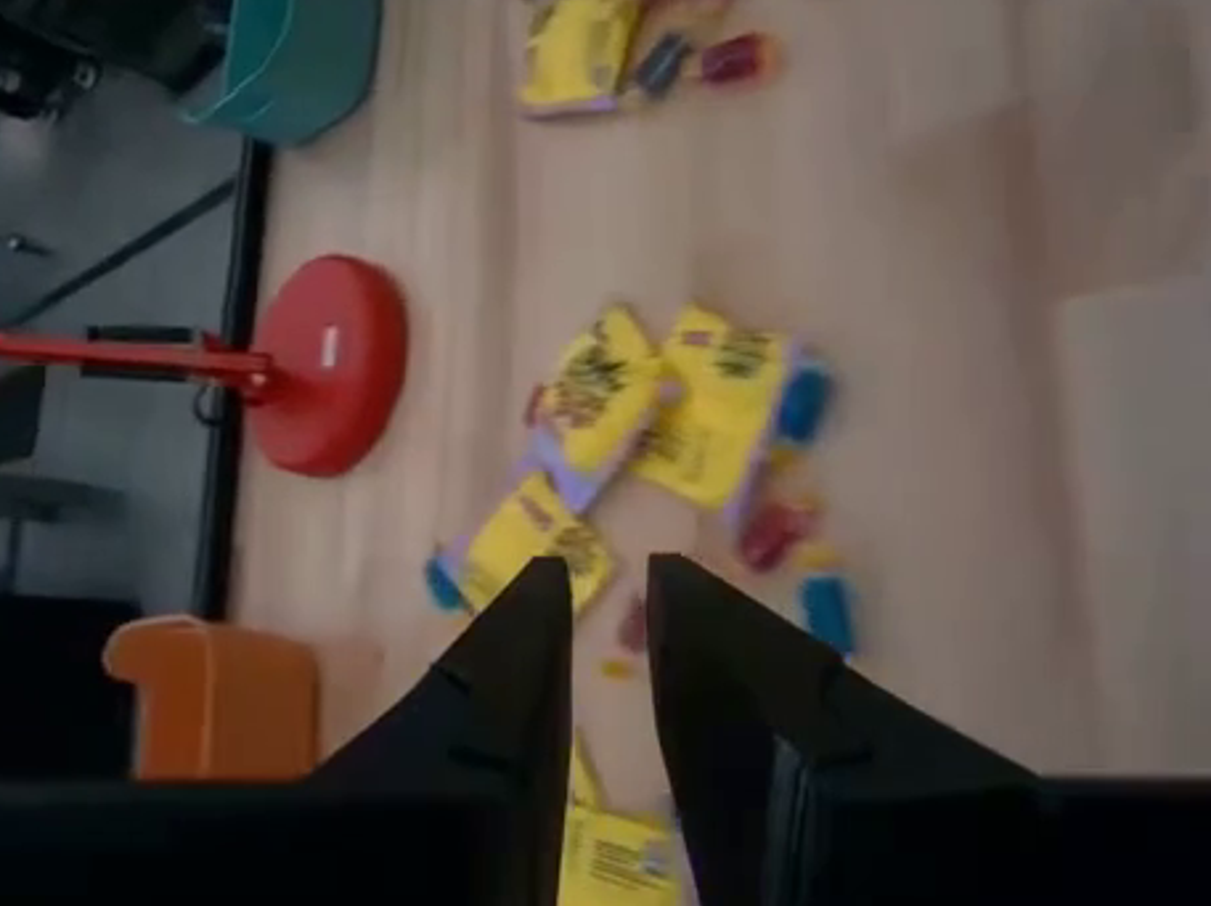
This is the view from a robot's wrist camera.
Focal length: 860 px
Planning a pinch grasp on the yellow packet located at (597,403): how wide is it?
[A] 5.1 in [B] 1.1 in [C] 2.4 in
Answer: C
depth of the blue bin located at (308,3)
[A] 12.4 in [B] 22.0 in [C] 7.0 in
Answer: B
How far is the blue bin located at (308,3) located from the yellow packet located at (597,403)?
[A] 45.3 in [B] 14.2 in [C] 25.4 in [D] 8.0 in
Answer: B
